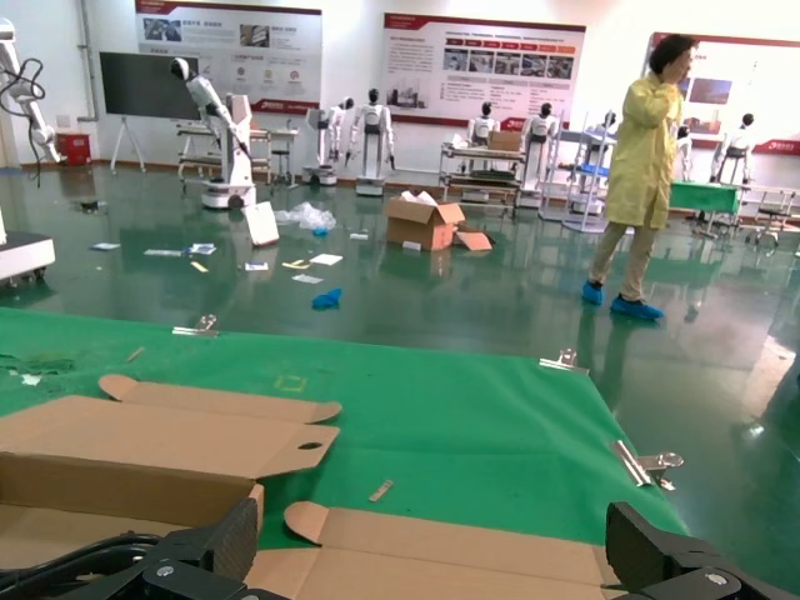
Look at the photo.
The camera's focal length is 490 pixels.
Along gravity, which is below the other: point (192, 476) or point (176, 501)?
point (176, 501)
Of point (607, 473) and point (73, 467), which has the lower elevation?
point (607, 473)
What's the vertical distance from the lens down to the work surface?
34.6 centimeters
